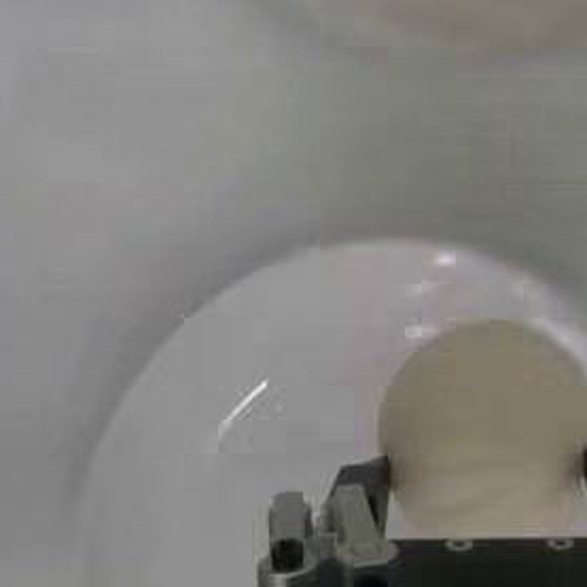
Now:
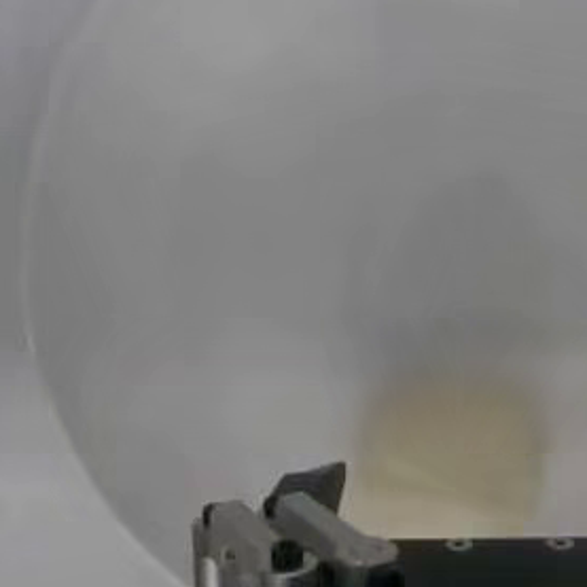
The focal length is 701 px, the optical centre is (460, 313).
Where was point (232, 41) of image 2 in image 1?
[221, 395]
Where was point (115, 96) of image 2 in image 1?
[140, 447]
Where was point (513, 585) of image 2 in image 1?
on the gripper
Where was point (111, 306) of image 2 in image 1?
out of view
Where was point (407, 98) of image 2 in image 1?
[349, 414]
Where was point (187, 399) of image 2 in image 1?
out of view
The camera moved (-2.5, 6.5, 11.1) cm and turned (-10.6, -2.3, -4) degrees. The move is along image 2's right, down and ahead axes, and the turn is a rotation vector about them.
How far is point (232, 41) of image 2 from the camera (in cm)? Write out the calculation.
Same point in image 1: (221, 395)
Lens distortion: small
Without the rotation = (221, 395) rotated by (10.6, 2.3, 4) degrees = (252, 249)
Shift in y = 249 - 41 = 208 px
Pixels from centre = 249 - 313 = -64 px
Depth = (focal length * move down - pixels from centre * move ahead) / shift = (701 * 6.5 - (-64) * 11.1) / 208 = (4556.5 - (-710.4)) / 208 = 5266.9 / 208 = 25.3 cm
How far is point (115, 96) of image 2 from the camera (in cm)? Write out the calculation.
Same point in image 1: (140, 447)
Lens distortion: small
Without the rotation = (140, 447) rotated by (10.6, 2.3, 4) degrees = (174, 294)
Shift in y = 294 - 96 = 198 px
Pixels from centre = 294 - 313 = -19 px
Depth = (focal length * move down - pixels from centre * move ahead) / shift = (701 * 6.5 - (-19) * 11.1) / 198 = (4556.5 - (-210.9)) / 198 = 4767.4 / 198 = 24.1 cm
